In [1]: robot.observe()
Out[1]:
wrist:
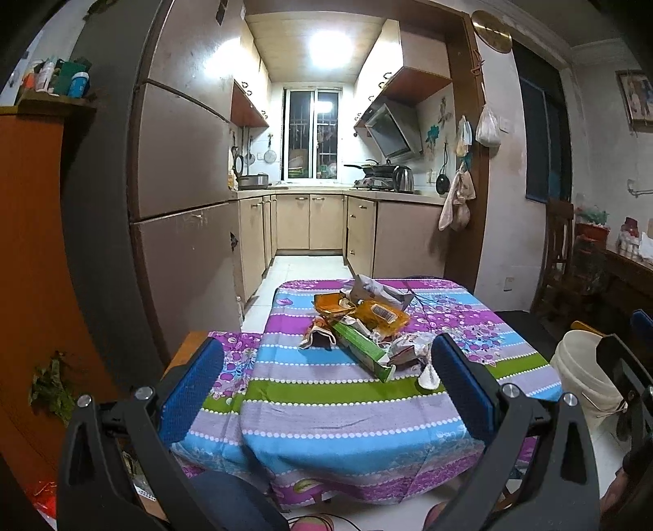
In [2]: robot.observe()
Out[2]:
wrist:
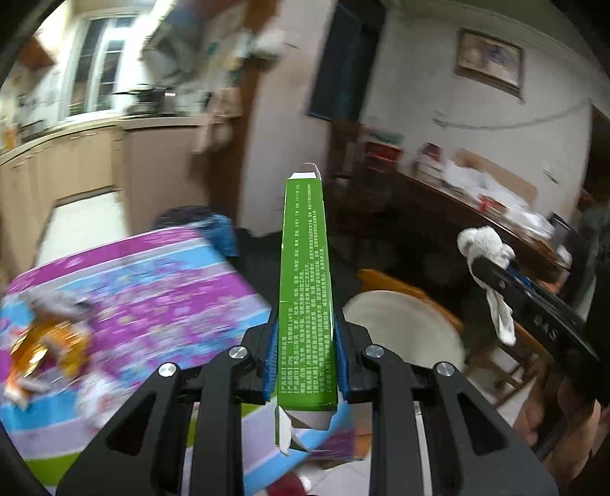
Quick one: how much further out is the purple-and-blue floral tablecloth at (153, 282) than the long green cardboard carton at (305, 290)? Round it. about 0.25m
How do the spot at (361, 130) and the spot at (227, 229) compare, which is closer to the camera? the spot at (227, 229)
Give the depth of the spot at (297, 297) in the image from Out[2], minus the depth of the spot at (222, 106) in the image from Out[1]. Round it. -0.65m
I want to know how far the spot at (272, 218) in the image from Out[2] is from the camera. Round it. about 1.43m
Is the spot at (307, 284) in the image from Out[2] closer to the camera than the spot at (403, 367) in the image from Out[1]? yes
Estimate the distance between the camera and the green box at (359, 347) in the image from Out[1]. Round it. about 0.42m
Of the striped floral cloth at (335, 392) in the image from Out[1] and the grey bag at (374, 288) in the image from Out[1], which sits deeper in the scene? the grey bag
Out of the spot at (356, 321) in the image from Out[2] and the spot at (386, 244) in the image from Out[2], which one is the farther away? the spot at (386, 244) in the image from Out[2]
